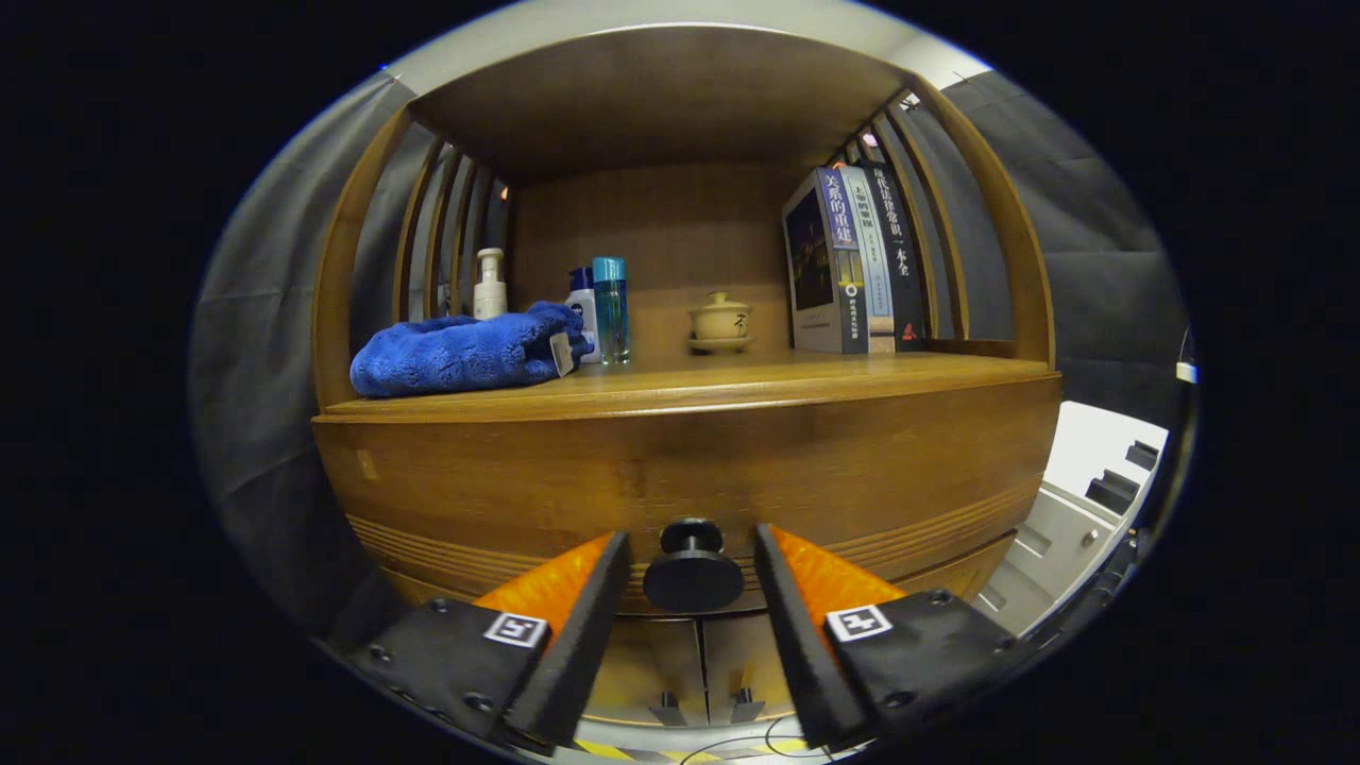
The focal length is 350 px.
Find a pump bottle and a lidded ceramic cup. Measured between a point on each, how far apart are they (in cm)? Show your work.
Pump bottle: at (491, 284), depth ≈ 37.2 cm
Lidded ceramic cup: at (721, 320), depth ≈ 40.8 cm
Difference across the image ≈ 29.8 cm
Depth difference = 40.8 − 37.2 = 3.6 cm
Total distance = √(difference across the image² + depth difference²) = √(29.8² + 3.6²) = 30.0 cm
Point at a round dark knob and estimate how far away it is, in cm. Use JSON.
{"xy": [694, 574], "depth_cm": 12.1}
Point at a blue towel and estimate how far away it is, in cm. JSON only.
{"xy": [468, 352], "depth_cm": 17.8}
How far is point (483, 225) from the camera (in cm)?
36.7
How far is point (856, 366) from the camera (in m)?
0.202
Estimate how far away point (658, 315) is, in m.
0.500
